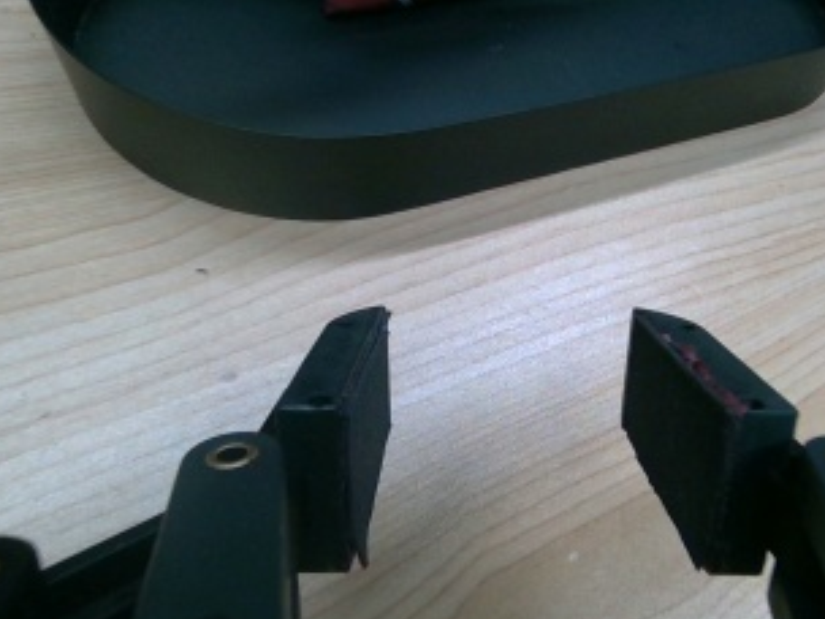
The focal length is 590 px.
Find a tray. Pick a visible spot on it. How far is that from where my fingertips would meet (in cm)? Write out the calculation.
Where the fingertips would meet: at (504, 362), depth ≈ 11.4 cm
Tray: at (299, 115), depth ≈ 17.7 cm
Forward = object depth - fingertip depth = 17.7 - 11.4 = 6.3 cm
Right of the fingertips ≈ -5.6 cm
Down from the fingertips ≈ -7.0 cm
Straight-line distance = √(forward² + right² + down²) = √(6.3² + (-5.6)² + (-7.0)²) = 11.0 cm
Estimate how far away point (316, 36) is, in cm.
19.6
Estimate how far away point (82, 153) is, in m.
0.162
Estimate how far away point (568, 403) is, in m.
0.143
